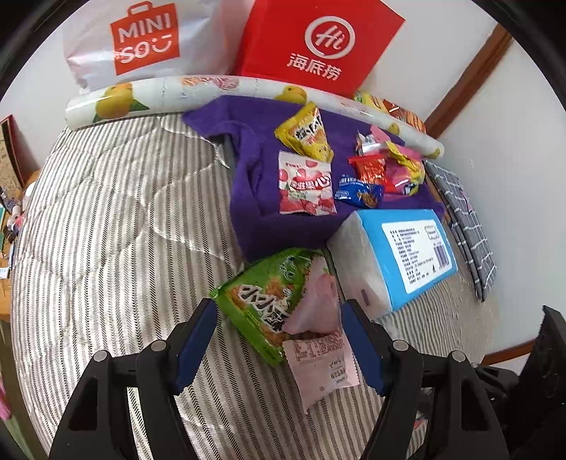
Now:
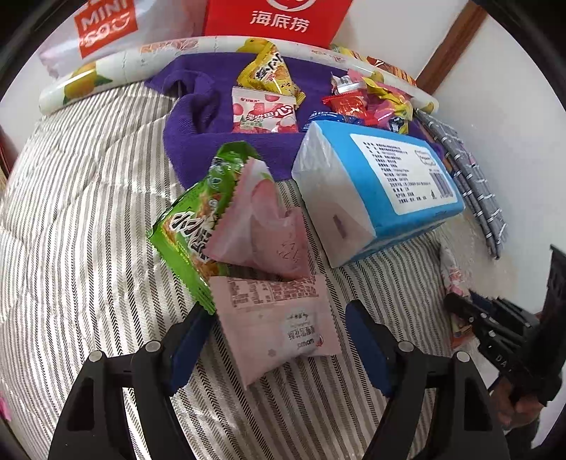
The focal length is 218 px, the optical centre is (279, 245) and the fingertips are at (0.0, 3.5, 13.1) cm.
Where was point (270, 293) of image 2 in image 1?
[319, 349]
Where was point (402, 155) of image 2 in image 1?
[415, 237]
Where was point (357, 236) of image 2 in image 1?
[377, 307]
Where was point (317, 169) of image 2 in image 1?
[354, 252]
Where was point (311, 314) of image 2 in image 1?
[343, 360]
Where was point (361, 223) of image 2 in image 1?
[382, 299]
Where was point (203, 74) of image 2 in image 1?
[249, 128]
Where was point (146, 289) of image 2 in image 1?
[216, 344]
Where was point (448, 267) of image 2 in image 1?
[438, 315]
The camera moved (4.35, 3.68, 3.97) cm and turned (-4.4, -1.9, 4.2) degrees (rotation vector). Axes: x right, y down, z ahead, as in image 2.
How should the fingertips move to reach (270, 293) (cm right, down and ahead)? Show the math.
In image 1: (319, 349)
Lens distortion: too large to triangulate
Estimated depth ~ 10.7 cm
Right of the camera = (x - centre x) * depth / focal length = (270 - 279) * 10.7 / 218 = -0.4 cm
Down from the camera = (y - centre y) * depth / focal length = (293 - 245) * 10.7 / 218 = 2.4 cm
From the fingertips = (right, down, depth) - fingertips = (-0.4, 2.4, 10.7) - (0.0, 3.5, 13.1) = (-0.4, -1.1, -2.4) cm
Between the fingers? maybe
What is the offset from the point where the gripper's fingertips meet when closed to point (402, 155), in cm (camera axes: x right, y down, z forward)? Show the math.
In image 1: (415, 237)
Lens distortion: too large to triangulate
Estimated depth ~ 13.8 cm
Right of the camera ~ 9.5 cm
Down from the camera ~ -6.9 cm
From the fingertips = (right, down, depth) - fingertips = (9.5, -6.9, 13.8) - (0.0, 3.5, 13.1) = (9.5, -10.4, 0.7) cm
Between the fingers? no
